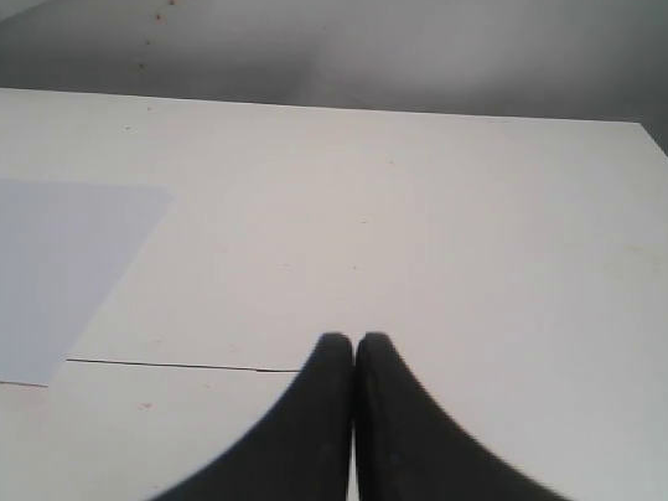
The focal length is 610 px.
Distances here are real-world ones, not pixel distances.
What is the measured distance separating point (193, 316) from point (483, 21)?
46.5cm

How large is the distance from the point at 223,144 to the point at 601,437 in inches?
16.24

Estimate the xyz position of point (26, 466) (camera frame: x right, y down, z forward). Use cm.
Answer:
(-14.6, 10.3, 29.8)

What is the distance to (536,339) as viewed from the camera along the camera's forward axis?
1.238 ft

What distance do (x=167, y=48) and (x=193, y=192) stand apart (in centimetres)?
28.3

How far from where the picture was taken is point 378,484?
69 millimetres

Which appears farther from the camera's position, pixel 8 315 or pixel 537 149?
pixel 537 149

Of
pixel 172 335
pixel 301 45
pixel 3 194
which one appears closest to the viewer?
pixel 172 335

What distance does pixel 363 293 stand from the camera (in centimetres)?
40.9

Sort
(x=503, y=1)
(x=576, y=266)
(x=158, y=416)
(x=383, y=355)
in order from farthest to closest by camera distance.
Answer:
(x=503, y=1) > (x=576, y=266) > (x=158, y=416) > (x=383, y=355)

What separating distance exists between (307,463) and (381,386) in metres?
0.025

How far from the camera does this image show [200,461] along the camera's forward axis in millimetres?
302

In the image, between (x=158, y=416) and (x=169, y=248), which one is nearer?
(x=158, y=416)

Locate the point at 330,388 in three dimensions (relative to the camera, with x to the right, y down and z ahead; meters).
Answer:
(-0.001, 0.021, 0.092)

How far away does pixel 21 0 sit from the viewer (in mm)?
693

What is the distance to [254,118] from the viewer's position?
2.087 ft

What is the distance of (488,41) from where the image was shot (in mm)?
667

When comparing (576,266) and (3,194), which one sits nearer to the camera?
(576,266)

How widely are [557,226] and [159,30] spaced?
19.34 inches

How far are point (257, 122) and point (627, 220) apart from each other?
14.25 inches

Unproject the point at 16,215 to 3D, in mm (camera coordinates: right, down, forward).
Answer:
(-243, -27, 477)

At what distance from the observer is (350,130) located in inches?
24.39

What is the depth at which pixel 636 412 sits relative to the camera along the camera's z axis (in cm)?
33.3
